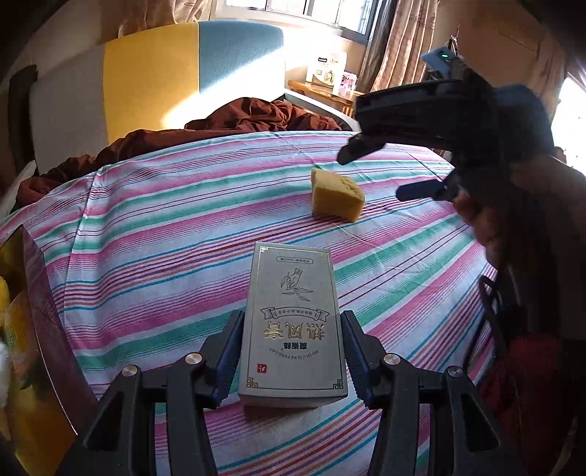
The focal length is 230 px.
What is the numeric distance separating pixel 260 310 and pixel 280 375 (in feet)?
0.111

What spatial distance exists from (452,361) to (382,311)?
9.1 cm

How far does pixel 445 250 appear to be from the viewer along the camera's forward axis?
25.7 centimetres

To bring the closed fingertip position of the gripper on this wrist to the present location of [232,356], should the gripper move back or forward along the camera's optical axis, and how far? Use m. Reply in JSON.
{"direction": "back", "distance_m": 0.044}

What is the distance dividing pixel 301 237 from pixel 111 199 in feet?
0.857

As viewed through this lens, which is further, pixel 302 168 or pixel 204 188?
pixel 302 168

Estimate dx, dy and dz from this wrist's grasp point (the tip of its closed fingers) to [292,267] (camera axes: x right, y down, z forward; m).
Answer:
(0.001, -0.028, -0.001)

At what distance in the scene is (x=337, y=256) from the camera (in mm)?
220

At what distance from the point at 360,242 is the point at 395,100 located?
6.25 inches

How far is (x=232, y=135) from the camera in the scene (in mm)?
391

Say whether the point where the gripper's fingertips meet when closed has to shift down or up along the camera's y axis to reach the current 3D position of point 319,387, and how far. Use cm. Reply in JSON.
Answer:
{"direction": "down", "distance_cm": 2.1}

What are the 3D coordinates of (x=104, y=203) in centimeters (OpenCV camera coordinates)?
(-26.0, -7.4, 22.5)

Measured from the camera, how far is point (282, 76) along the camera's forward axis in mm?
768

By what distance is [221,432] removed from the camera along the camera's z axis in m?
0.104

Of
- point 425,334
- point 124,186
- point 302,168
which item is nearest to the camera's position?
point 425,334

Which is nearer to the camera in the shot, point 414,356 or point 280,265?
point 280,265

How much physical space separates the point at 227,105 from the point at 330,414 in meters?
0.642

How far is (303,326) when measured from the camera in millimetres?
104

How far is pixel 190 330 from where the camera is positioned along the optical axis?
14.6 cm

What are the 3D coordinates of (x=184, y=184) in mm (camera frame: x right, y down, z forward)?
(-138, -92, 257)

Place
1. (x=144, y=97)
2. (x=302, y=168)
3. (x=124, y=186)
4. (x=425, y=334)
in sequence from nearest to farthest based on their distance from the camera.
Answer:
(x=425, y=334)
(x=124, y=186)
(x=302, y=168)
(x=144, y=97)

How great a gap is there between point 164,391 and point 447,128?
18.3 centimetres

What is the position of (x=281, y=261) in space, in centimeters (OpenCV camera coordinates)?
(-0.6, 0.3, 13.1)

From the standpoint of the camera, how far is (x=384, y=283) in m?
0.205

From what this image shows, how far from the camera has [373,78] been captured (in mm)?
1160

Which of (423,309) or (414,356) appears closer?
(414,356)

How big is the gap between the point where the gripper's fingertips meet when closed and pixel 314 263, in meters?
0.033
